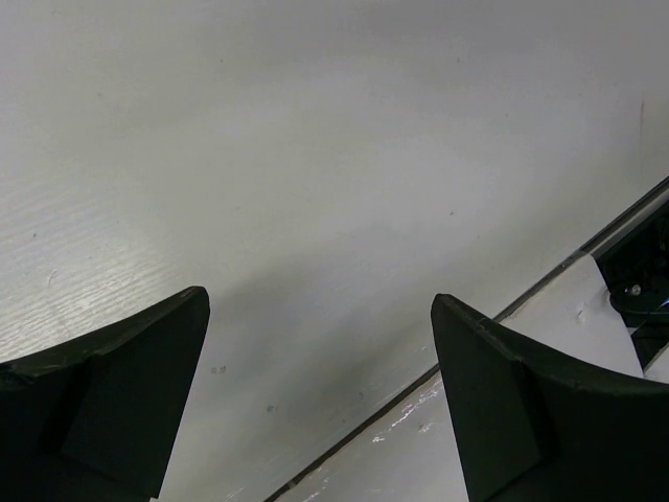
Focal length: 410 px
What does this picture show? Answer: Two dark gripper fingers are over a mostly bare, pale, slightly marked surface, with a dark seam running diagonally at the lower right and a dark area beyond it at the right edge.
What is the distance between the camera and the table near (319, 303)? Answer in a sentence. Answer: The camera sees the table near (319, 303) at a depth of 27 cm.
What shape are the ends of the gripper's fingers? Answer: They taper to blunt, wedge-like tips.
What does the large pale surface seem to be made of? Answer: It looks like a smooth, hard material with a slight shine, perhaps a laminate or painted board.
